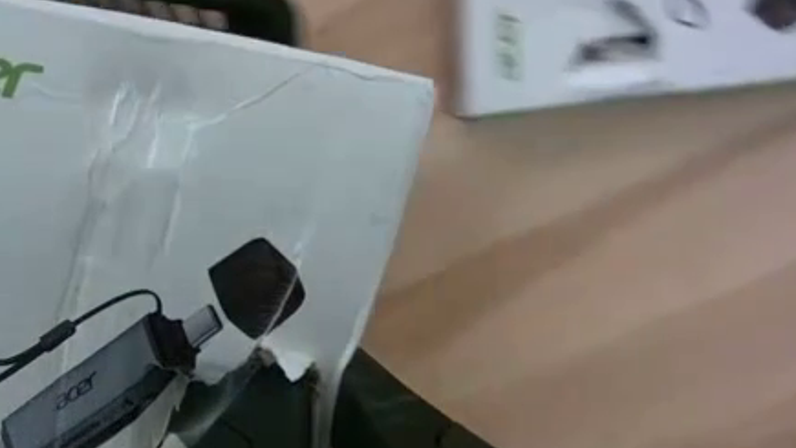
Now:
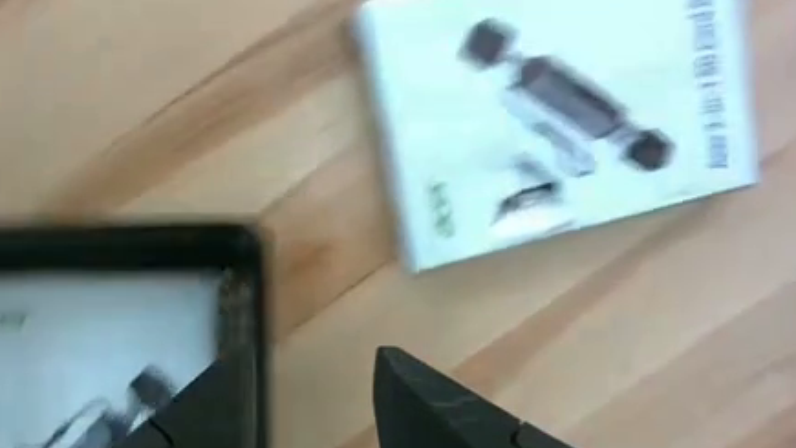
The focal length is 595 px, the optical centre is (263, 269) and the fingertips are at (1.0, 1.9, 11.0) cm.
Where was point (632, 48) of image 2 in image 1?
out of view
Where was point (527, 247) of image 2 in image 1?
[609, 107]
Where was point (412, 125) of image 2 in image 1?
out of view
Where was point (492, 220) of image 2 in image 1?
[568, 66]
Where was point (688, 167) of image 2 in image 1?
out of view
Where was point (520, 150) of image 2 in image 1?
out of view
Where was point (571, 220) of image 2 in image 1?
[666, 79]
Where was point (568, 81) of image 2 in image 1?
out of view
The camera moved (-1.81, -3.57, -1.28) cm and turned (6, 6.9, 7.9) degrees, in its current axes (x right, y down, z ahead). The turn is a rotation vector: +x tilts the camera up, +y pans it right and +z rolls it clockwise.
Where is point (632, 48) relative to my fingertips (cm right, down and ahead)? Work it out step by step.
In image 1: out of view, so can't triangulate
Depth ≈ 20.5 cm
Right of the camera ≈ 12.9 cm
Down from the camera ≈ -7.7 cm
Offset = (right, down, depth) - fingertips = (12.9, -7.7, 20.5) - (1.0, 1.9, 11.0) = (11.9, -9.6, 9.5) cm
Between the fingers? no
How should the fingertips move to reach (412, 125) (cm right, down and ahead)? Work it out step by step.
In image 1: out of view, so can't triangulate
Depth ≈ 20.2 cm
Right of the camera = (x - centre x) · depth / focal length = (412 - 263) · 20.2 / 595 = 5.1 cm
Down from the camera = (y - centre y) · depth / focal length = (125 - 269) · 20.2 / 595 = -4.9 cm
Offset = (right, down, depth) - fingertips = (5.1, -4.9, 20.2) - (1.0, 1.9, 11.0) = (4.1, -6.8, 9.2) cm
Between the fingers? no
